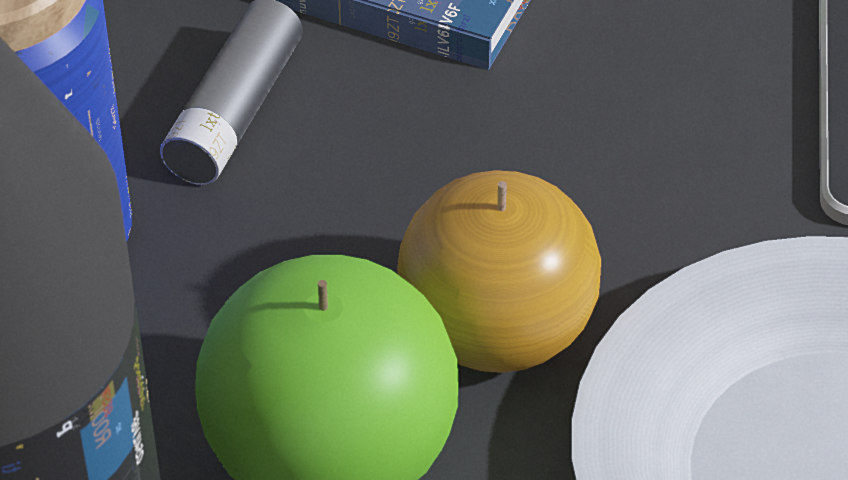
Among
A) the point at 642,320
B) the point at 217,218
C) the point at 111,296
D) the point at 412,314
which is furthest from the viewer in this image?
the point at 217,218

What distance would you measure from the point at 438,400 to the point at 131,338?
0.138 m

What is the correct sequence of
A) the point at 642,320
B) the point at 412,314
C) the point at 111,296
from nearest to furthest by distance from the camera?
the point at 111,296 → the point at 412,314 → the point at 642,320

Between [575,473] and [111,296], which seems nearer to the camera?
[111,296]

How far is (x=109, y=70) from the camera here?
709 mm

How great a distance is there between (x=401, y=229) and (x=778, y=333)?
125 mm

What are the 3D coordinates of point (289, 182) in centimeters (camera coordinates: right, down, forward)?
(-4.4, -1.9, 78.2)

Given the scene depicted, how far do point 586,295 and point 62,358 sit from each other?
22.6cm

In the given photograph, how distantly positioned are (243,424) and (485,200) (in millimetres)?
102

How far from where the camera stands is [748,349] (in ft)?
2.385

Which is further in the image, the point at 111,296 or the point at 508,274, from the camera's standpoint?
the point at 508,274

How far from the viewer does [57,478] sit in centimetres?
54.3

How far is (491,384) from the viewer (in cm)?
72.7

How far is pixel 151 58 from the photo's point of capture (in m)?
0.820

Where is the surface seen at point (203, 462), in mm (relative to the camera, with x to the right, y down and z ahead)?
(-65, 65, 708)

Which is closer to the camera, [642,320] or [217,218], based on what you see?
[642,320]

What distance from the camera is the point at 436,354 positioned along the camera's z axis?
0.665 meters

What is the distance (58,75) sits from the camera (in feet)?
2.229

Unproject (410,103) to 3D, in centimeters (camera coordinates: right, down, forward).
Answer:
(-0.5, -4.6, 80.6)

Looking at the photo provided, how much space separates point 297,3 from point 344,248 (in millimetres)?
111

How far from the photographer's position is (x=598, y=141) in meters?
0.794

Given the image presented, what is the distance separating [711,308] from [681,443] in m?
0.047

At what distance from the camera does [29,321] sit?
50.2 cm
